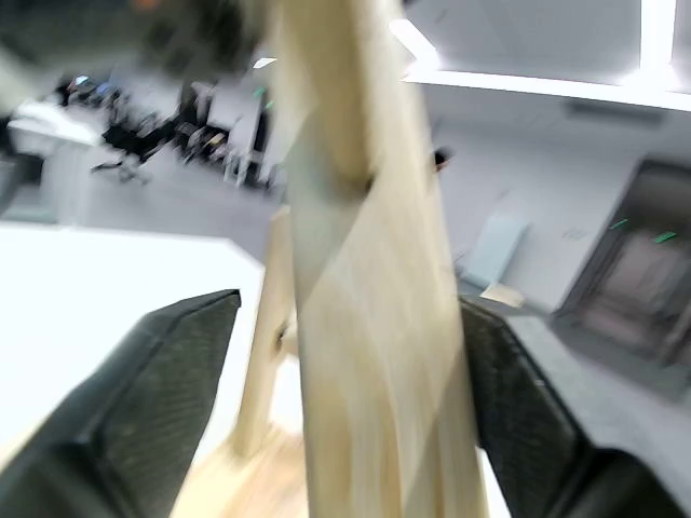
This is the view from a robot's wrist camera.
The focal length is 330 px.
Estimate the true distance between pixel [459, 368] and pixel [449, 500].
2.9 centimeters.
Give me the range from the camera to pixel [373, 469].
7.6 centimeters.
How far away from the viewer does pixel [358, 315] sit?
8.1 centimeters.
